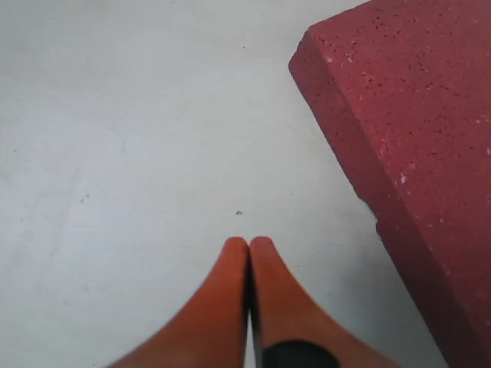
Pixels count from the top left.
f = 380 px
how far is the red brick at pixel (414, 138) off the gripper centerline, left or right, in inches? 3.5 inches right.
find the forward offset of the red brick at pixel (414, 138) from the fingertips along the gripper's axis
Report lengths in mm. Around 97 millimetres.
